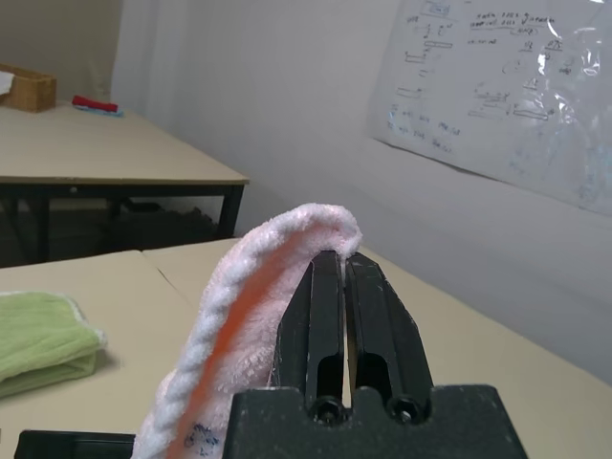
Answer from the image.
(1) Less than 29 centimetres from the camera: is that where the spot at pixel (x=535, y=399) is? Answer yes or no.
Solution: no
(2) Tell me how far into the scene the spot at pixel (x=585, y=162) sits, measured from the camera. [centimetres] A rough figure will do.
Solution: 98 centimetres or so.
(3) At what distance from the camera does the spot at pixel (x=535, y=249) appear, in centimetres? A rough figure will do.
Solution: About 108 centimetres.
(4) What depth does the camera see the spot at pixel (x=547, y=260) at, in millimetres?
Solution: I'd say 1069 millimetres.
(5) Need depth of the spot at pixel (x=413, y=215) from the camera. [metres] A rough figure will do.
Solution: Estimated at 1.35 metres.
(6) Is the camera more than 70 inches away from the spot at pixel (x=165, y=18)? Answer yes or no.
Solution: yes
